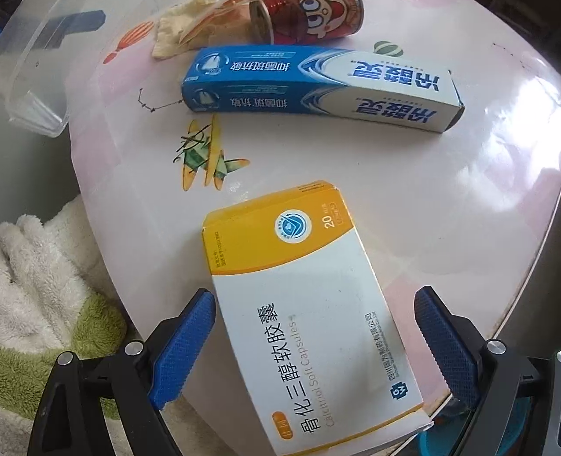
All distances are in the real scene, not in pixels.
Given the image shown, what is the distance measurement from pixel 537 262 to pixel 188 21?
43.6 cm

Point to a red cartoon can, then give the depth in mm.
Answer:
[309,12], 173 mm

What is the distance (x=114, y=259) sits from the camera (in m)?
0.156

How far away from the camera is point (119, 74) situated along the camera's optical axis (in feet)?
0.759

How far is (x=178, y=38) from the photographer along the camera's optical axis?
0.239 meters

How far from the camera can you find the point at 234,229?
121 millimetres

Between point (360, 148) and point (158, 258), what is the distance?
5.67 inches

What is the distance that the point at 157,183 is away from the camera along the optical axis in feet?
0.561

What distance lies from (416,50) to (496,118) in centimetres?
10.3

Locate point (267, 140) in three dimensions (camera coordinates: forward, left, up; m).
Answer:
(0.173, 0.009, 0.058)

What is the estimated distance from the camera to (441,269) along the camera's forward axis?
133 millimetres

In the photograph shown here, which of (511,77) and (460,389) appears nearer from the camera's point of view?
(460,389)

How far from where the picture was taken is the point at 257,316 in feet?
0.347

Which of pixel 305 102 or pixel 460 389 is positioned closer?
pixel 460 389

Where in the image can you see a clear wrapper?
(243, 5)

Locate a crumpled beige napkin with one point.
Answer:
(176,27)

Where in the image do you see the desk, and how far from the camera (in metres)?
[462,177], 0.150 metres

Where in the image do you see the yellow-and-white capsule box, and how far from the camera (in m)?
[309,318], 0.103 m

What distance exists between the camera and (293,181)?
0.526 ft

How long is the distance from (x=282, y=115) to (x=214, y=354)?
0.518ft

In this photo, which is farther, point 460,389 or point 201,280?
point 201,280

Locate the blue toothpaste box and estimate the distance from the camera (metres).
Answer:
(321, 85), 0.155 metres

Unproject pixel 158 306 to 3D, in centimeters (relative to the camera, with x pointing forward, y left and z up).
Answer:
(14.3, 7.3, -4.5)
